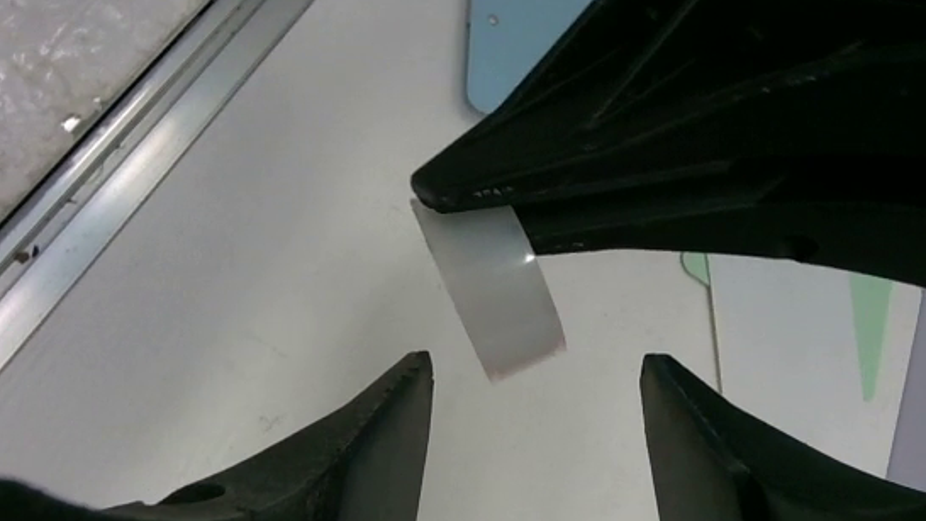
### What would the roll measure tip to tip in mm?
About 37 millimeters

### Tell me how wide the roll is. Report lengths in mm.
About 20 millimeters

